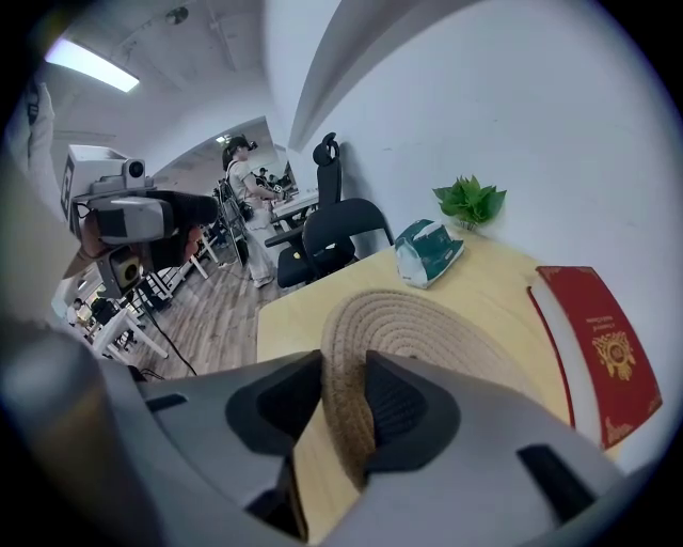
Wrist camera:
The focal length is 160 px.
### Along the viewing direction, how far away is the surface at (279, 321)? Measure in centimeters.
33.4cm

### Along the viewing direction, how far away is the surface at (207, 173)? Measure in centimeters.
333.7cm

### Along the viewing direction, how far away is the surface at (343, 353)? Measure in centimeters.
11.0cm

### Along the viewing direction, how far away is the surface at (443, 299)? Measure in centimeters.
25.7cm

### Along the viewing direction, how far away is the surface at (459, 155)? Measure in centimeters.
32.6cm

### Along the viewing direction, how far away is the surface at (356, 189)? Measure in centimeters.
102.0cm

